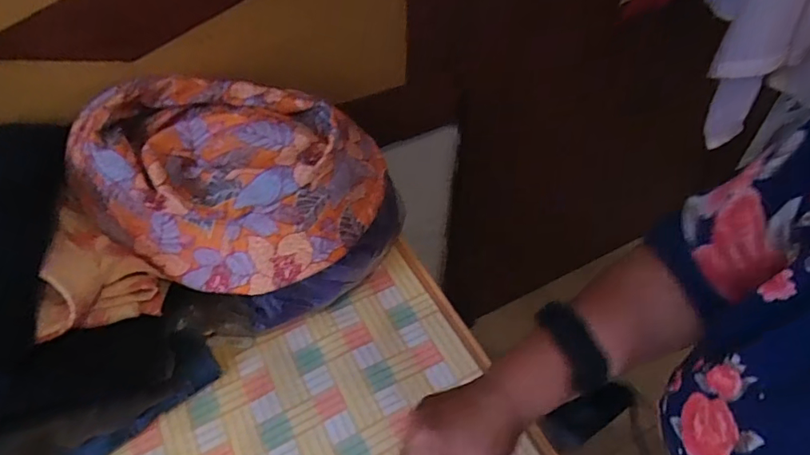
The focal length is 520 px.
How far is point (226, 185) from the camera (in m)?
0.434
